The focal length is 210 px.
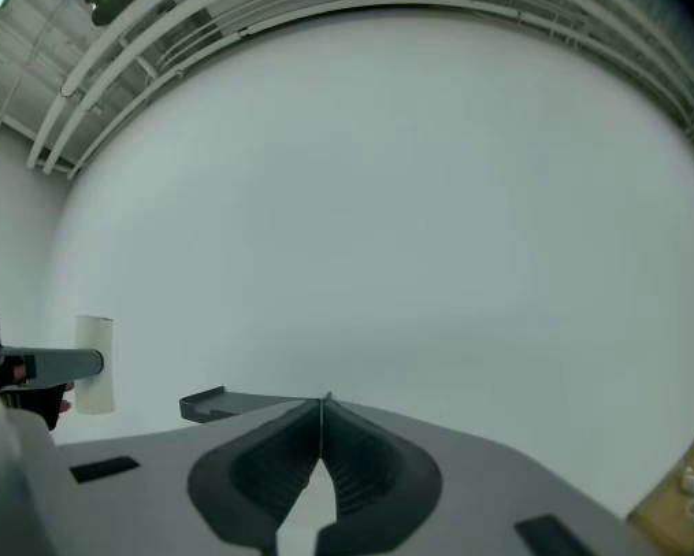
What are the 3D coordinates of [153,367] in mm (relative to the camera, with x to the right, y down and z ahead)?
(-376, 170, 283)

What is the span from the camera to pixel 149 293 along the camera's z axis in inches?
12.69

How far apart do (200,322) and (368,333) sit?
0.888 feet

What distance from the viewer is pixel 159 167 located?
0.438 meters

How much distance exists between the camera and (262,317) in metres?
0.274

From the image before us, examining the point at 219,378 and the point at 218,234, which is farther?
the point at 218,234

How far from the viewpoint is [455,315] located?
241 mm

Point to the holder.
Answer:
(226, 404)

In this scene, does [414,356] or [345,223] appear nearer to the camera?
[414,356]

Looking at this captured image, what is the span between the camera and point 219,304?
28.9 centimetres

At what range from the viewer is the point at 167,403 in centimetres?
26.3

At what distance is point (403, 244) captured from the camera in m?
0.271

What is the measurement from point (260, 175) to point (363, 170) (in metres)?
0.182

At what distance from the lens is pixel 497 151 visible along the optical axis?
0.959 feet

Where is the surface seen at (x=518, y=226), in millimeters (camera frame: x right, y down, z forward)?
(249, -78, 257)

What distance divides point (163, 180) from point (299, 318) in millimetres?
551

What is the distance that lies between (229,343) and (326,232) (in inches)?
8.66

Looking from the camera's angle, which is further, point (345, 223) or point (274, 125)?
point (274, 125)
